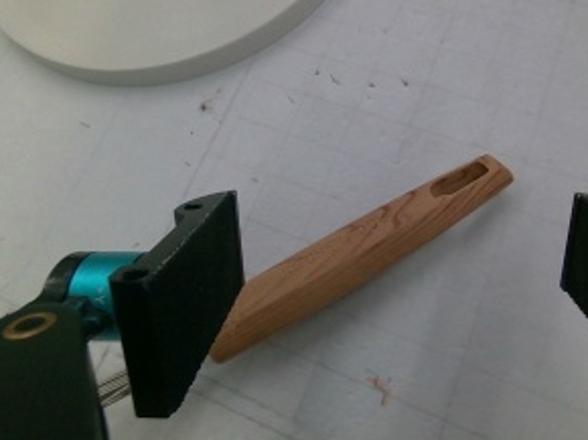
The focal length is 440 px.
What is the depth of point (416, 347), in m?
0.154
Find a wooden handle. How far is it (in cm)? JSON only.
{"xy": [337, 262], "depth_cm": 14.4}
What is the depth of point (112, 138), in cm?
19.3
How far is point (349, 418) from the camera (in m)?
0.148
